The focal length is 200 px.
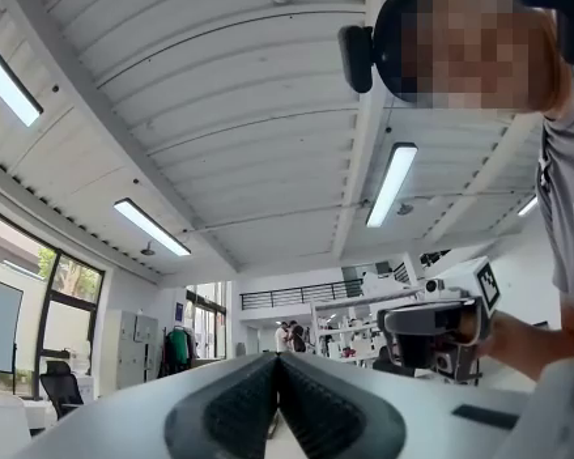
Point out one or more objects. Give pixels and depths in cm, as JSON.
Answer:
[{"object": "white ribbed ceiling", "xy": [178, 94], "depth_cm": 119.0}]

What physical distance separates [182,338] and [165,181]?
3439 mm

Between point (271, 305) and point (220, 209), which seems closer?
point (220, 209)

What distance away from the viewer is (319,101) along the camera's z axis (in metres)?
1.421

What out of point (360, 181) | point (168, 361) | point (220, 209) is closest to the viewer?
point (360, 181)

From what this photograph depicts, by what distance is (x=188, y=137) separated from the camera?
1.502m

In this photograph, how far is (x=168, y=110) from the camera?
1.265 meters

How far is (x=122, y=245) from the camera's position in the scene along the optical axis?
8.643 ft

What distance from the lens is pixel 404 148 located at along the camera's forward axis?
141.3 cm

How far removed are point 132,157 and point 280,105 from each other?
4.066ft

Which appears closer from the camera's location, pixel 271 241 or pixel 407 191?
pixel 407 191

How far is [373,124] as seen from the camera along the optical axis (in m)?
1.424

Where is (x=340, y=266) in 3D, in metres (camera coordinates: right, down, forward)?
(0.994, 0.660, 3.561)

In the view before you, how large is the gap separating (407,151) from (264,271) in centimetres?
300.5

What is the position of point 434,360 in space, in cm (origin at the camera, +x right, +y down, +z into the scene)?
(21.8, 17.9, 21.3)

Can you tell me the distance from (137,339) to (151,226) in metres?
2.045

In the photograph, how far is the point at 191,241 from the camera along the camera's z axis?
2821 mm

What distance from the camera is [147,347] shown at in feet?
8.041
